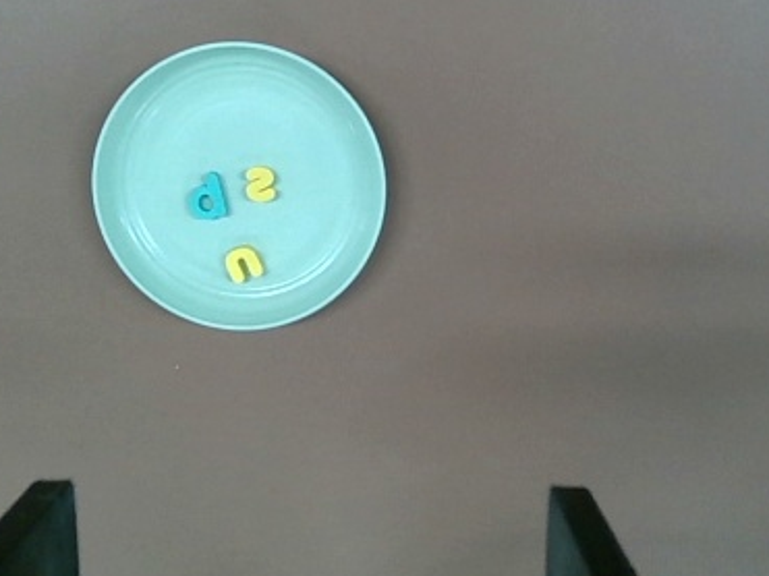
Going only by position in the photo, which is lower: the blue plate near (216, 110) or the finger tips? In the photo, the finger tips appear lower than the blue plate near (216, 110).
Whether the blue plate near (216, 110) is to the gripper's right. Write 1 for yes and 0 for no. 0
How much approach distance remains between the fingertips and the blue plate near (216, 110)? Roughly 398 mm ahead of the tips.
